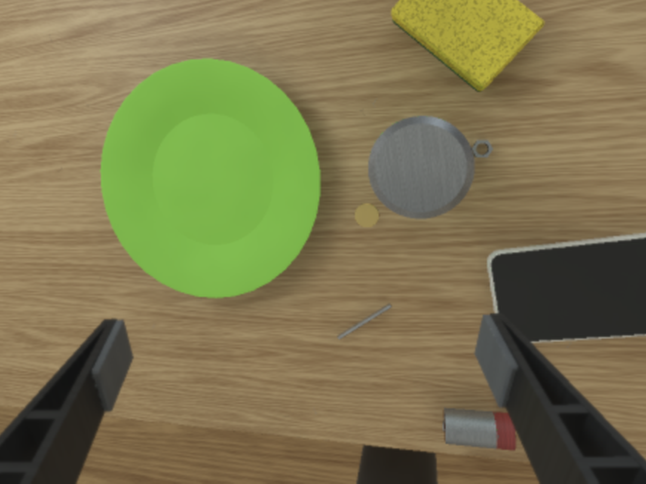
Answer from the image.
Operator: Check the wrist cam and decide if the hand goes up or down to aim at the point at (621, 358). Reply in plain English.
Robot: To face the point at (621, 358) head-on, the arm should shift in its camera frame down.
Operator: Check the wrist cam and decide if the hand goes up or down to aim at the sponge. Reply in plain English.
Robot: To face the sponge head-on, the arm should shift in its camera frame up.
Operator: How long is a straight line from the fingertips to the coin in centimeters? Reply in plain English.
Robot: The coin sits 25.9 centimetres from the gripper's fingertips.
Operator: What side-to-side motion aligns the claw with the driver bit in centimeters? Reply in plain English.
Robot: The side offset from the fingertips to the driver bit works out to 5.6 centimetres to the right.
Operator: What horizontal-and-vertical displacement aligns the gripper with the battery in centimeters? Reply in plain English.
Robot: In its own frame, the gripper should go toward the battery by 13.8 centimetres to the right and 22.7 centimetres down.
Operator: In this picture, the plate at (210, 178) is left of the gripper or right? Reply in plain English.
Robot: The plate is positioned to the gripper's left.
